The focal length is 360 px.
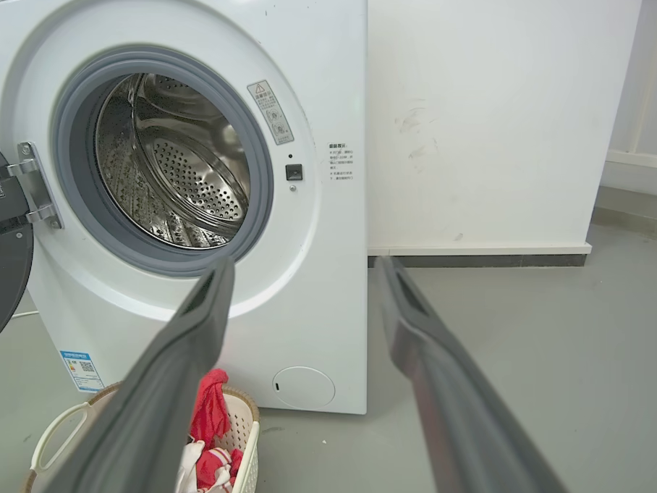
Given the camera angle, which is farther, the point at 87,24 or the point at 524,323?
the point at 524,323

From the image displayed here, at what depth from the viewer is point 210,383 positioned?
0.569 m

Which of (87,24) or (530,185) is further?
(530,185)

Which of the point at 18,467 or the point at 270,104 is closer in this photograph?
the point at 270,104

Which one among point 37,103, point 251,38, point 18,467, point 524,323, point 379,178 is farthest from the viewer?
point 379,178

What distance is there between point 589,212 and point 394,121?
2.046ft

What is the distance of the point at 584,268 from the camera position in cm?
113.8

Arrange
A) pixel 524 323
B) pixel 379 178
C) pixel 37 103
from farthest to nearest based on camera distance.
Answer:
pixel 379 178, pixel 524 323, pixel 37 103

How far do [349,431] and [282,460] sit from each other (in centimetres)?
13.4

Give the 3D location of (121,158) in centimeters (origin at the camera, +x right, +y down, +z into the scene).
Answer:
(-48.4, -20.7, 79.3)

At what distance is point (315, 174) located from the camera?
0.480 meters

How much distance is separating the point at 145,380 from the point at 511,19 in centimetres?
110.0

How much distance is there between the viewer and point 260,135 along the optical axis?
473 mm

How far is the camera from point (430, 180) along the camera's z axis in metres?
1.071

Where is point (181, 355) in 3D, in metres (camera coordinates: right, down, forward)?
(-0.033, 0.024, 0.077)

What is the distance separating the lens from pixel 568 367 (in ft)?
2.596

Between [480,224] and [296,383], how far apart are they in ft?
2.515

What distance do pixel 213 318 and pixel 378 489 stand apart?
624mm

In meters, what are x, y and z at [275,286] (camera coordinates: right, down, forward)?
(-0.085, 0.062, 0.562)

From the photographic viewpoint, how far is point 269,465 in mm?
614

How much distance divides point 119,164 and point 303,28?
593 mm

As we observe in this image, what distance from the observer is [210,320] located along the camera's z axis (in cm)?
8.6

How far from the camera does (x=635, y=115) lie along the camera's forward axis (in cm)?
135.2
